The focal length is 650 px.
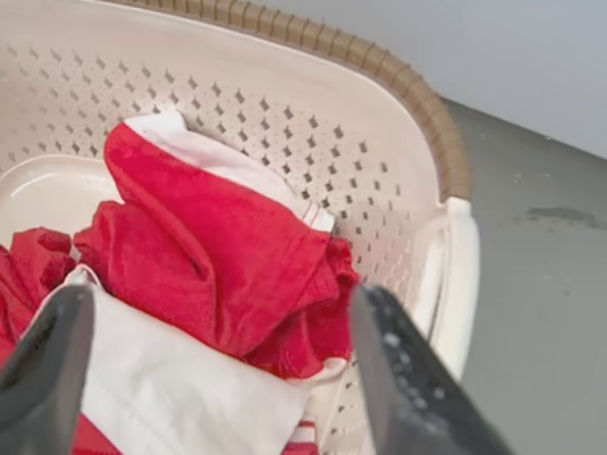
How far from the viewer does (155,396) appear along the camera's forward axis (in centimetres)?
29.9

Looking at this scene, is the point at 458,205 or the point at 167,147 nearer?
the point at 458,205

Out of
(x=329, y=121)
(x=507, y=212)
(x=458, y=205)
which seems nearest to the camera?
(x=458, y=205)

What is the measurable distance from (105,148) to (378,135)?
0.164 meters

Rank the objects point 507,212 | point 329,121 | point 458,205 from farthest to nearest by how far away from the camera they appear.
1. point 507,212
2. point 329,121
3. point 458,205

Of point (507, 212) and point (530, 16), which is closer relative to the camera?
point (530, 16)

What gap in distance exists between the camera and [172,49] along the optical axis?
31.3cm

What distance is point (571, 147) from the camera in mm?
429

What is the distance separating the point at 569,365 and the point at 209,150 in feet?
0.775

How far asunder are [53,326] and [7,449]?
0.076ft

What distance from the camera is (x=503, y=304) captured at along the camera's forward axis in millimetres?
398

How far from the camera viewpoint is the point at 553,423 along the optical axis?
373 mm

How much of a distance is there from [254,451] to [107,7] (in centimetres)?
22.2

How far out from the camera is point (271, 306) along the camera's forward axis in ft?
1.107

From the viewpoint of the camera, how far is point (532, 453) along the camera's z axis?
0.366 metres

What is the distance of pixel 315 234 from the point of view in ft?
1.168

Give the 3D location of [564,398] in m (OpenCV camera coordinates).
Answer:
(0.143, 0.095, 0.378)

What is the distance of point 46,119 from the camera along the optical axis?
1.286ft

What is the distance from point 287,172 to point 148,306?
0.116m

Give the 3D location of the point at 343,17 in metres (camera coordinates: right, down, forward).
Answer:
(0.021, -0.119, 0.383)

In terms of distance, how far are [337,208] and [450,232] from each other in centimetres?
14.2

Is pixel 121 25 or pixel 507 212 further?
pixel 507 212

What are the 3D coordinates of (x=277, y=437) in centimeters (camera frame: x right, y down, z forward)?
(-1.4, 10.4, 31.9)
